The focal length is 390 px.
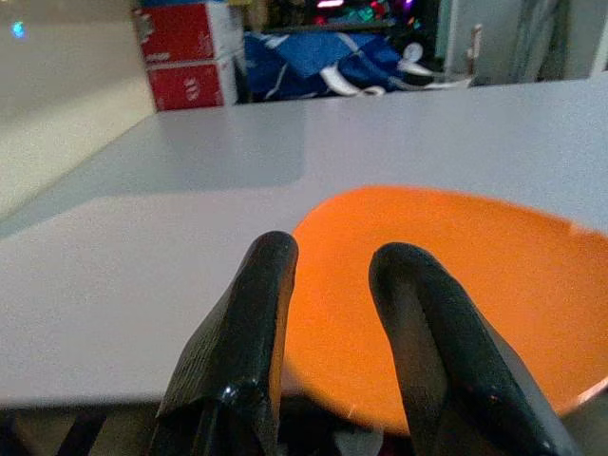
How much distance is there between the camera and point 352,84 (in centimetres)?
91.7

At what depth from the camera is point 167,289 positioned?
28.6 cm

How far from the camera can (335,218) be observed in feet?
1.082

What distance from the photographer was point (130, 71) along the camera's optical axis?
0.769 meters

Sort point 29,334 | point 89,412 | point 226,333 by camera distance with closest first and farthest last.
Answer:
point 226,333
point 89,412
point 29,334

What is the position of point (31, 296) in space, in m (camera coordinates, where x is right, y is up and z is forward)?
(-0.211, -0.054, 0.296)

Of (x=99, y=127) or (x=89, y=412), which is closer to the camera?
(x=89, y=412)

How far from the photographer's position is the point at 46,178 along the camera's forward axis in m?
0.508

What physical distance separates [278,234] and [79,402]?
7.25 inches

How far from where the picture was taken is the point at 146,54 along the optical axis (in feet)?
2.662

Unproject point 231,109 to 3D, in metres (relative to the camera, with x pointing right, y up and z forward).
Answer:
(-0.155, 0.247, 0.809)

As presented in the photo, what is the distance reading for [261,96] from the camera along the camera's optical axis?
94.2 centimetres

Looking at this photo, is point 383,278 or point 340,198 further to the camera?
point 340,198

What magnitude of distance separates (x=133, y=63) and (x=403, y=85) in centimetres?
60.0

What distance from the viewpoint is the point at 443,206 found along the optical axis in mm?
332

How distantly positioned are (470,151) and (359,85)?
50.8cm

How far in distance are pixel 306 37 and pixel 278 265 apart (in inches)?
36.62

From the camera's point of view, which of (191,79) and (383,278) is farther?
(191,79)

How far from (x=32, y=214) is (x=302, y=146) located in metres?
0.341

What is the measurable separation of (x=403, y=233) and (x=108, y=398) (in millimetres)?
232

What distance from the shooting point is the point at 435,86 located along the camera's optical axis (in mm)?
895

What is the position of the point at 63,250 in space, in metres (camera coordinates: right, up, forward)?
(-0.223, -0.021, 0.355)

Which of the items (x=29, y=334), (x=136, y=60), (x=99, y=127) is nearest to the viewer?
(x=29, y=334)
